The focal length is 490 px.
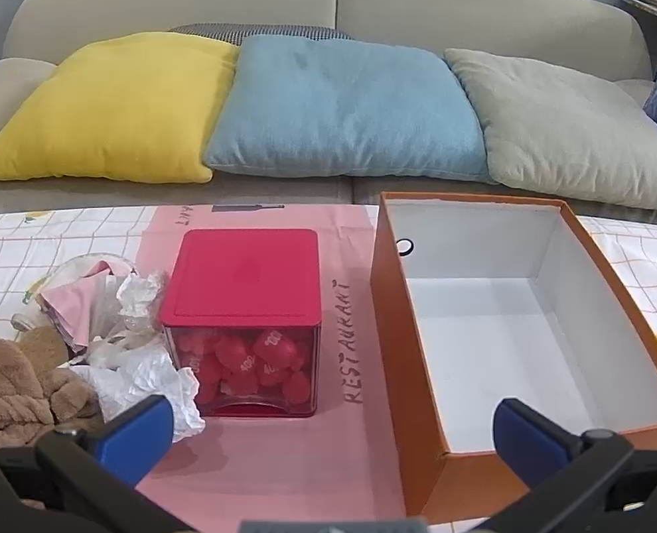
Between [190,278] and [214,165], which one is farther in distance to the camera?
[214,165]

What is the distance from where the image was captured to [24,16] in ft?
3.823

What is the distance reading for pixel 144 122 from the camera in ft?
2.286

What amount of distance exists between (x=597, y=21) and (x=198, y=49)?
117.1 centimetres

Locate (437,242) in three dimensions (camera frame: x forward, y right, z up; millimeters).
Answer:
(551, 122, 27)

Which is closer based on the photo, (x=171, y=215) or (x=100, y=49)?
(x=171, y=215)

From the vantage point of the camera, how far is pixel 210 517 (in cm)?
35.2

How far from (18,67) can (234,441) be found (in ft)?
4.113

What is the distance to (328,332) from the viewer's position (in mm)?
515

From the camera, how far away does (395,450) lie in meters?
0.409

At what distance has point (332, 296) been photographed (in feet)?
1.827

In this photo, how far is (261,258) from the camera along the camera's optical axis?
415 mm

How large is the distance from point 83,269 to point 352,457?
0.397 m

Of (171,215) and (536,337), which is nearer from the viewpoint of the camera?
(536,337)

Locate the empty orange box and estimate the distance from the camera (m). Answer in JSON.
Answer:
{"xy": [529, 328], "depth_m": 0.528}

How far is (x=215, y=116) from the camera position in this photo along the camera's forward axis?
2.469ft

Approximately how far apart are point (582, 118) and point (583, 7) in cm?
80.8

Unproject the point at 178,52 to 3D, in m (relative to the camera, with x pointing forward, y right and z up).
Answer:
(0.856, -0.284, 0.408)
